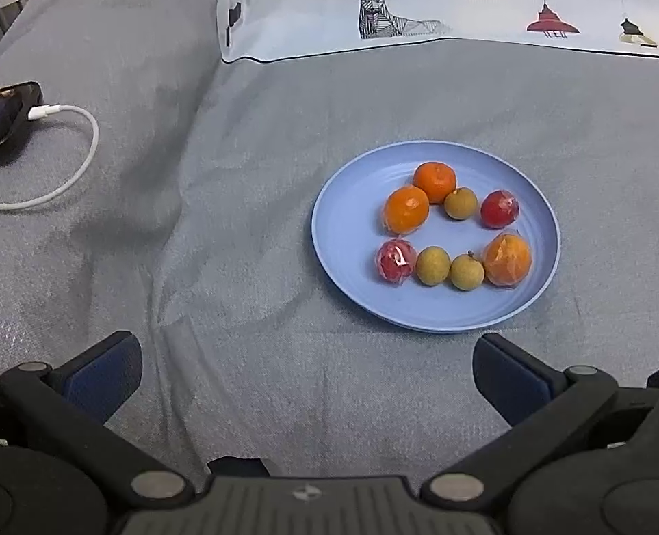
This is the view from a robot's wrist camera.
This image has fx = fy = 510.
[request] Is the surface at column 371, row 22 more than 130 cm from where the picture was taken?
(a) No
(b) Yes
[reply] (a)
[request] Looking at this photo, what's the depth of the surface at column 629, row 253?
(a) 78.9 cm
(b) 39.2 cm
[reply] (b)
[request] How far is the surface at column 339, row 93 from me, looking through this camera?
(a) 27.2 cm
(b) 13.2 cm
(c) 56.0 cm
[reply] (c)
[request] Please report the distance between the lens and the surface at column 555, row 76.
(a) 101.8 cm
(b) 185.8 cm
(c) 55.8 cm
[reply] (c)
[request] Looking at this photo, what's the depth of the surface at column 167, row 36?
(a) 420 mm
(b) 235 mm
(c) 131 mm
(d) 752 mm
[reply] (a)
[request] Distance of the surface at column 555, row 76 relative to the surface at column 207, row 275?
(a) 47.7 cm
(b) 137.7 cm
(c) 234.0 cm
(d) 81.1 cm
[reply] (a)
